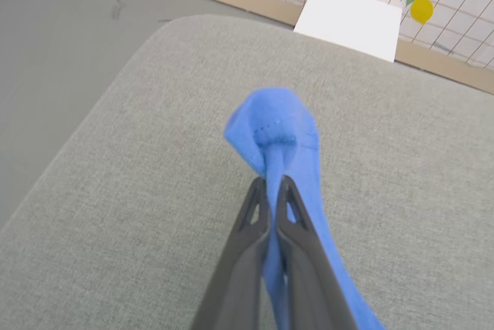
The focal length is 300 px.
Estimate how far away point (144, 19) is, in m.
0.822
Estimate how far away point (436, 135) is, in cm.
25.0
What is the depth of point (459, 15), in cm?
66.3
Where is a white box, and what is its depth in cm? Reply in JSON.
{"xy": [351, 19], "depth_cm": 66.2}
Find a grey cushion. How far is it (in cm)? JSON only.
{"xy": [116, 230], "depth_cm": 20.0}
